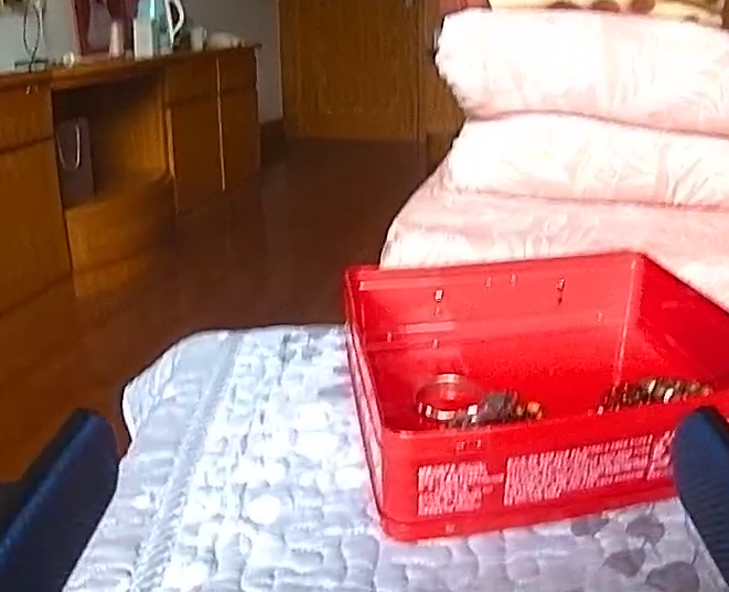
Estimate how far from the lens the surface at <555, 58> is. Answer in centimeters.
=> 101.9 centimeters or so.
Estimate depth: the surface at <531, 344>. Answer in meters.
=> The surface at <531, 344> sits about 0.545 meters away.
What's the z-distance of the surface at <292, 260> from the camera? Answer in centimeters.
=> Depth: 228.5 centimeters.
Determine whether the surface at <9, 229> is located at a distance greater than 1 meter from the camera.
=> Yes
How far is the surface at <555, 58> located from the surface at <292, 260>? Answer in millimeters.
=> approx 1405 millimeters
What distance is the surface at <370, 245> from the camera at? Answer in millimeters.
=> Roughly 2421 millimeters from the viewpoint.
